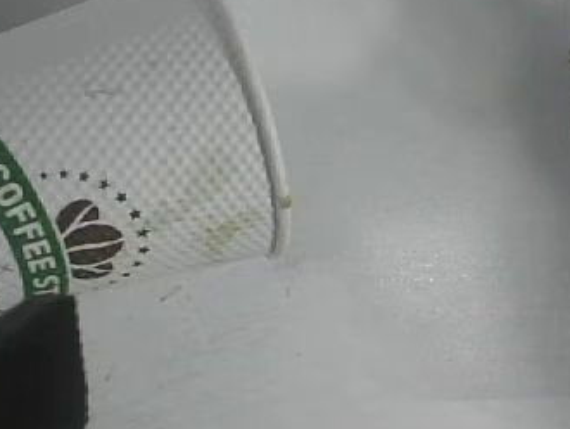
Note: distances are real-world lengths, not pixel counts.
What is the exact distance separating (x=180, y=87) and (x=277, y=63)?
0.10 meters

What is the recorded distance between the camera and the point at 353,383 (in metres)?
0.34

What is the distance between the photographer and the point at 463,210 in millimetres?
322

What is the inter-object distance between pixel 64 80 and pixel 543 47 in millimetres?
178

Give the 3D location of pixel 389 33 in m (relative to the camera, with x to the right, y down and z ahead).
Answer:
(0.036, -0.063, 0.306)

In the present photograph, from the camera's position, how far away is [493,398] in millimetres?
344

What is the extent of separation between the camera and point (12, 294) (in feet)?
0.74

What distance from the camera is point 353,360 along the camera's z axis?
0.34 meters

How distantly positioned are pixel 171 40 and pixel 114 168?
0.03m

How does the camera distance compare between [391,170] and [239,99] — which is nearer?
[239,99]

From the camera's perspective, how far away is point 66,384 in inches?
4.86

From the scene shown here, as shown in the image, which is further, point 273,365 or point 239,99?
point 273,365

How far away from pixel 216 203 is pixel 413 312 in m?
0.14

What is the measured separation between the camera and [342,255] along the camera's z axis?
0.32 metres

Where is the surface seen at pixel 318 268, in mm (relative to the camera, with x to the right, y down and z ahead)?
(12, 20, 325)

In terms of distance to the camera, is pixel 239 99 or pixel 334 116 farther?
pixel 334 116

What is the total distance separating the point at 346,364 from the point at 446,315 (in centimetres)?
4.1

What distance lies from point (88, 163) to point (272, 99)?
0.11 metres

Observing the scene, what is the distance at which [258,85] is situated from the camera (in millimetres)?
216

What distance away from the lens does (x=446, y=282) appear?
329 mm

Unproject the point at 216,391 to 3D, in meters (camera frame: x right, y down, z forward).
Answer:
(-0.024, 0.065, 0.340)
